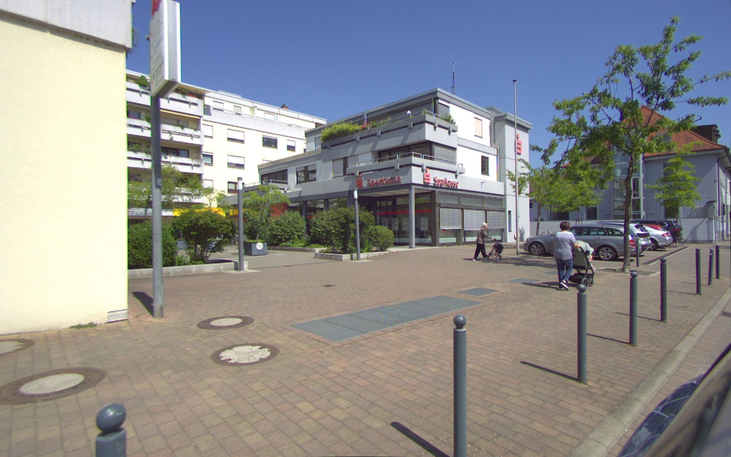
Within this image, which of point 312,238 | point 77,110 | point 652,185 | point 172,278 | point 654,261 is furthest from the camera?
point 652,185

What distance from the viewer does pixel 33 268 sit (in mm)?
4868

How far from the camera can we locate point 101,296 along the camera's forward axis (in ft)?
17.6

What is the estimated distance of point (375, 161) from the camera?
2586 centimetres

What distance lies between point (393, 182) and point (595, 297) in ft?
48.0

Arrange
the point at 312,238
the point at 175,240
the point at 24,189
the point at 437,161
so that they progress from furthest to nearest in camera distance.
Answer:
the point at 312,238
the point at 437,161
the point at 175,240
the point at 24,189

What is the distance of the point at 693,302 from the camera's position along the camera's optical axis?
744cm

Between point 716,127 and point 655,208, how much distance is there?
8.56 metres

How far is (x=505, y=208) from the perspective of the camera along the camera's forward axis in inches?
1105

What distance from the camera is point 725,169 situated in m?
33.4

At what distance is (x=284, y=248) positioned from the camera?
25.1 meters

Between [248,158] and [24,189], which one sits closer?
[24,189]

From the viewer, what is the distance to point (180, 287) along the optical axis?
8758mm

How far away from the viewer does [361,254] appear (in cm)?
1718

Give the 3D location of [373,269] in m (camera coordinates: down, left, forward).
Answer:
(1.38, -0.41, 11.98)

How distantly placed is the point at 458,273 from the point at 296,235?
1538 centimetres

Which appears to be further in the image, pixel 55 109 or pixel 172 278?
pixel 172 278

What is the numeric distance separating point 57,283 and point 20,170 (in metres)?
1.47

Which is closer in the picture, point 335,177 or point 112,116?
point 112,116

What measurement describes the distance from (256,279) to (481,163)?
831 inches

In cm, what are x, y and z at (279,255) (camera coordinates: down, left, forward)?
(164, 442, 2065)

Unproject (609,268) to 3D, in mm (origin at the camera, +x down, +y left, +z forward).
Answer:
(1429, -8384, 12747)

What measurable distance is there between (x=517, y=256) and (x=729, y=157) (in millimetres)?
31577
